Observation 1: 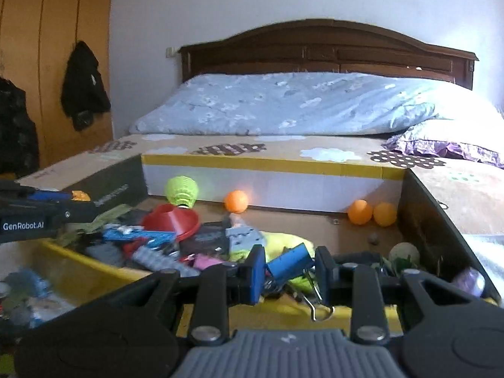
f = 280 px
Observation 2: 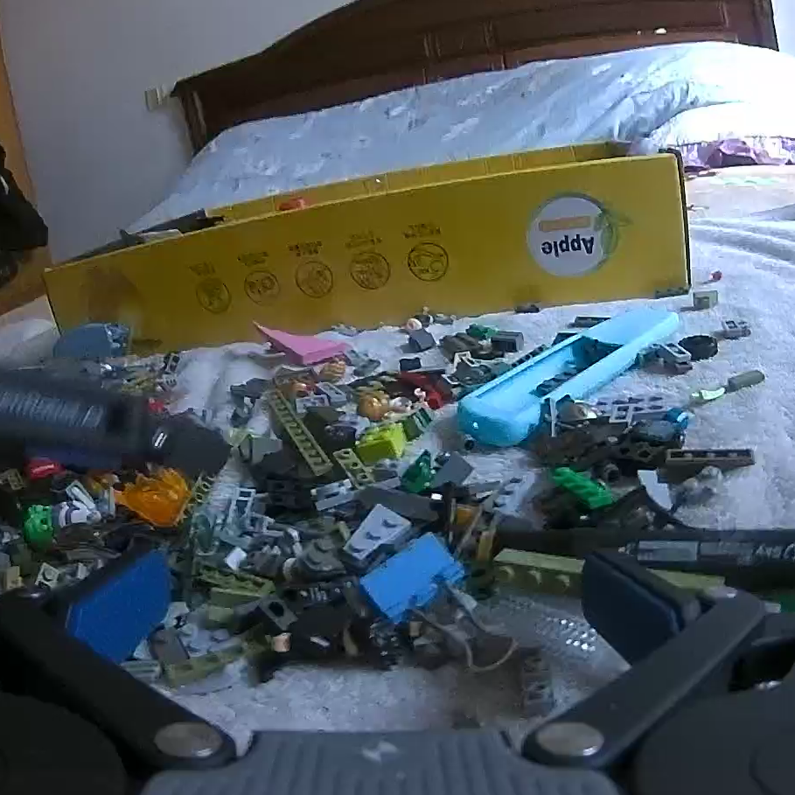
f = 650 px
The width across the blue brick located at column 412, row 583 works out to 0.7 in.
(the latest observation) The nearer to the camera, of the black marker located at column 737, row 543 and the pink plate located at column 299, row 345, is the black marker.
